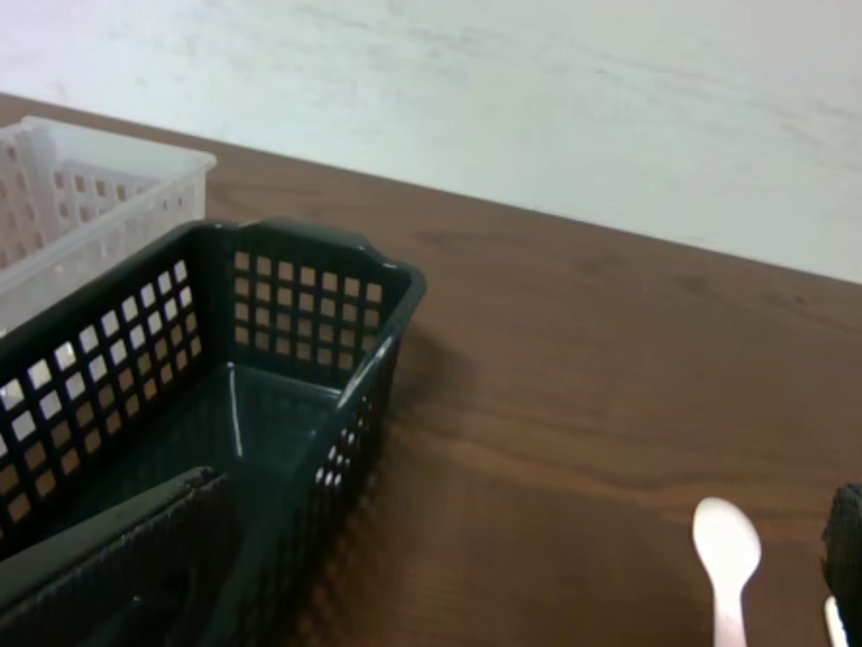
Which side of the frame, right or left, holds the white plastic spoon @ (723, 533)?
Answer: right
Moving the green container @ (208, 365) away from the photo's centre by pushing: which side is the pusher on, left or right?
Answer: right
